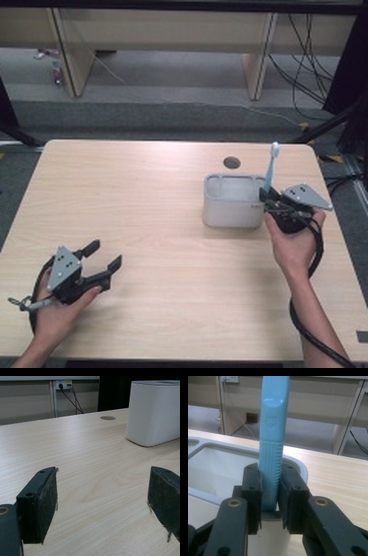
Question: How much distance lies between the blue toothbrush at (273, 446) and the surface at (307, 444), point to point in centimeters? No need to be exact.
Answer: 174

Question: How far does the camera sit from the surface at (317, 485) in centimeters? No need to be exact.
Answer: 30

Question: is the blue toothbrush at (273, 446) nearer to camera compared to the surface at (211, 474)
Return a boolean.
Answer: True

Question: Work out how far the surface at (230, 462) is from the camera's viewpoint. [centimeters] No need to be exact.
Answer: 18

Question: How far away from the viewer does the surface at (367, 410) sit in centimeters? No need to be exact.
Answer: 130

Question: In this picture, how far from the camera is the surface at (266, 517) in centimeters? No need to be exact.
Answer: 8

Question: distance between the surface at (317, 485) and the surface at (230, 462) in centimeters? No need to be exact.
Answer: 18

